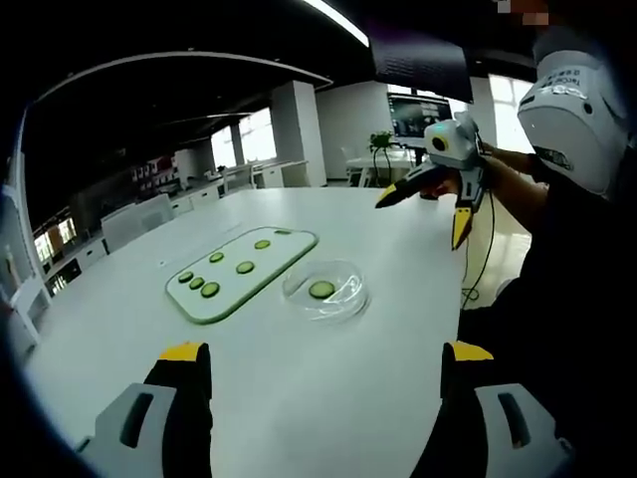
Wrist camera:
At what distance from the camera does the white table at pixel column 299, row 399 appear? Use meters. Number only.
0.140
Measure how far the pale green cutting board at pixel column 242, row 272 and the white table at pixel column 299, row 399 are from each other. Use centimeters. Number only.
23.1
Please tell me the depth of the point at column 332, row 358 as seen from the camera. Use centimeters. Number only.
17.8
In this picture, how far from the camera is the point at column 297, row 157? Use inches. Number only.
169.5
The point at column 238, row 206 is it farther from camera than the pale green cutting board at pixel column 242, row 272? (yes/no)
yes
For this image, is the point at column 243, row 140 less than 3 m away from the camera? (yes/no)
no
